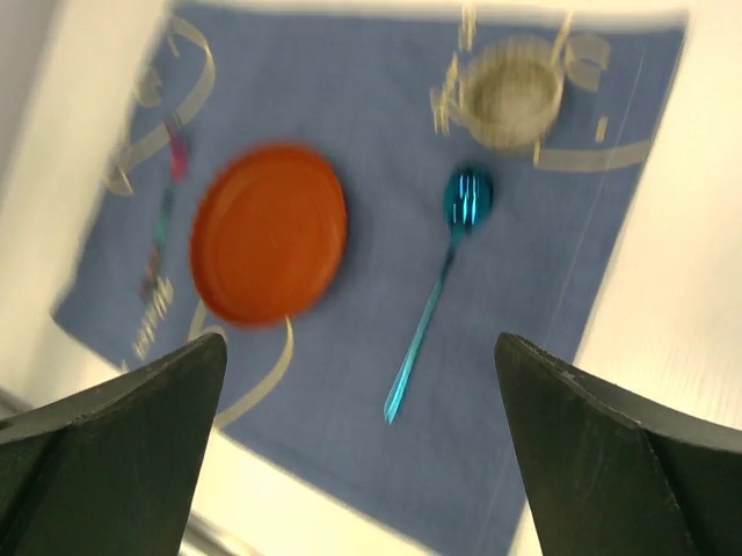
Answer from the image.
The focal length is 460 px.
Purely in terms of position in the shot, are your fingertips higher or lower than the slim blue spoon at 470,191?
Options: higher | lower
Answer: lower
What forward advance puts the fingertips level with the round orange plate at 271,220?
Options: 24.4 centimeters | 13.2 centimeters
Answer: 24.4 centimeters
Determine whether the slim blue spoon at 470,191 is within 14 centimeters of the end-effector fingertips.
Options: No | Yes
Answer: No
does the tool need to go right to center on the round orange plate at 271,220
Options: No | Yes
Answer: No
